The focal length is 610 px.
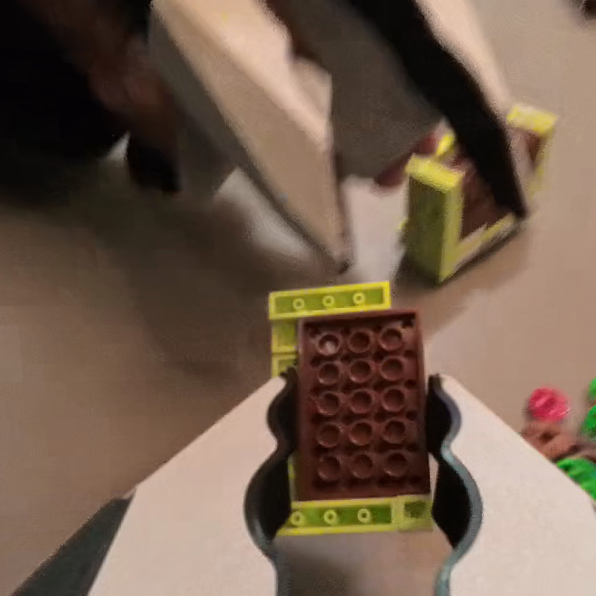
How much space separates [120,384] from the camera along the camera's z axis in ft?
0.709

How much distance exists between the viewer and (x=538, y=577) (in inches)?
2.78

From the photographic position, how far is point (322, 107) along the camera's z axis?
31.2cm

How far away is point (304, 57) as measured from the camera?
21.7cm

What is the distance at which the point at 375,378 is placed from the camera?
0.489ft

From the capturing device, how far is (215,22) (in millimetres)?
141

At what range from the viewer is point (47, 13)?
0.228 meters
